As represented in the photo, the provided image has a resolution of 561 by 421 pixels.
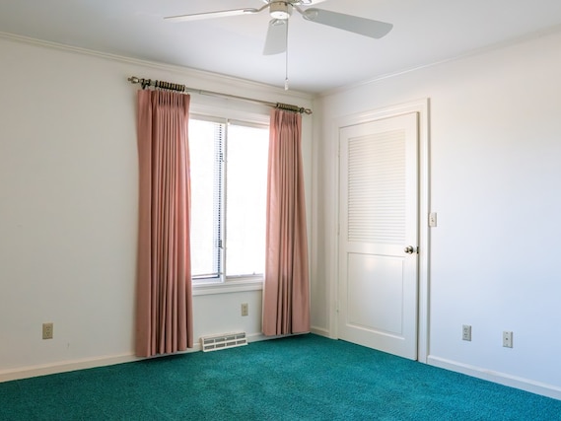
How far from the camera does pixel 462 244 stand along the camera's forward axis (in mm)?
3747

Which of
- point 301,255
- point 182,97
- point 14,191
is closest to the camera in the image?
point 14,191

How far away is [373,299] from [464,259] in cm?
102

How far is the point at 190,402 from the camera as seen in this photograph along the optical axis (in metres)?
2.99

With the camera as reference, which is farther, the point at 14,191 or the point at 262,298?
the point at 262,298

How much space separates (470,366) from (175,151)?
295cm

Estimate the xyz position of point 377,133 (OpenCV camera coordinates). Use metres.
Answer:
(0.92, -0.73, 4.44)

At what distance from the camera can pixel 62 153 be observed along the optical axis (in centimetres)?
357

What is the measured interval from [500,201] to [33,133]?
11.6ft

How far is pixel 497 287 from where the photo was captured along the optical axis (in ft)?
11.6

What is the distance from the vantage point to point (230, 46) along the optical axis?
3601mm

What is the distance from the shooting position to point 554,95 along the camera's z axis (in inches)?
128

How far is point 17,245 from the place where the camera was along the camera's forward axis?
3.37 metres

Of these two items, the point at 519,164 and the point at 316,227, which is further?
the point at 316,227

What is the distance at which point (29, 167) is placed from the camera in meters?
3.43

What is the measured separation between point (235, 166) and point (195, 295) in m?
1.28

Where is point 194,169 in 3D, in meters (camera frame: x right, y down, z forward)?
(-0.79, -0.38, 4.24)

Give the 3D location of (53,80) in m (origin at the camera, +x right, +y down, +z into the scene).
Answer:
(-1.75, -1.01, 3.54)

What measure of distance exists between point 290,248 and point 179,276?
3.96ft

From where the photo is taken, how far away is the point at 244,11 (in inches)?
94.9

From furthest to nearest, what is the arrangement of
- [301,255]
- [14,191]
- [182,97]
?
[301,255], [182,97], [14,191]

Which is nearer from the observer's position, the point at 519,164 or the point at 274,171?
the point at 519,164

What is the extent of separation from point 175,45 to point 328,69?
4.51 feet
